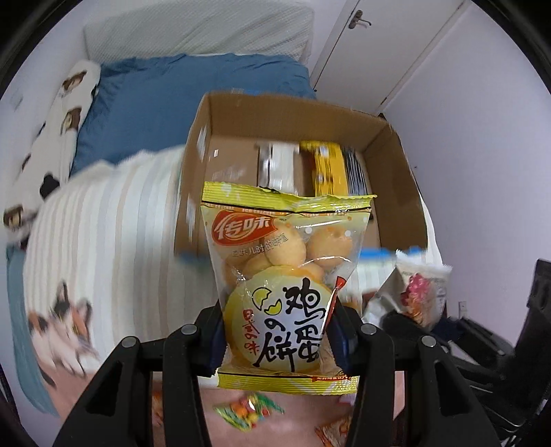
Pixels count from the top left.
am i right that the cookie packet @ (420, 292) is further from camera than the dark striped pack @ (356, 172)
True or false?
false
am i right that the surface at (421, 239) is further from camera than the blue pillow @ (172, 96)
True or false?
false
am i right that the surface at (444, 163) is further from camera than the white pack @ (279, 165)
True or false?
true
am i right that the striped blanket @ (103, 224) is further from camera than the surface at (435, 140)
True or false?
false
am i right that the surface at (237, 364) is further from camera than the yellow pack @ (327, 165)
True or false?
false
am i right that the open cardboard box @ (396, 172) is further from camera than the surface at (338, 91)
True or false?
false
